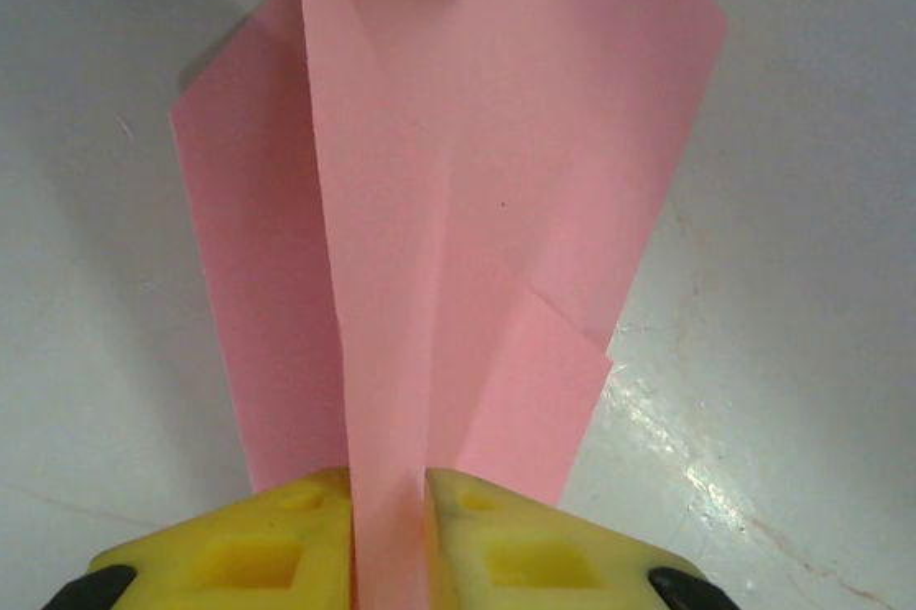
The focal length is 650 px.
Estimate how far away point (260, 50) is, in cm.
13.7
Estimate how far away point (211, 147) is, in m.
0.128
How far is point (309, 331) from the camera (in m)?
0.118
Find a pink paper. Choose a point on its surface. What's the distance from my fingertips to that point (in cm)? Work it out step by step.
Where the fingertips would meet: pixel (395, 499), depth ≈ 9.4 cm
Pink paper: pixel (242, 120), depth ≈ 13.1 cm
Ahead = object depth − fingertip depth = 13.1 − 9.4 = 3.7 cm
Right of the fingertips ≈ -3.1 cm
Down from the fingertips ≈ -6.3 cm
Total distance = √(ahead² + right² + down²) = √(3.7² + (-3.1)² + (-6.3)²) = 7.9 cm
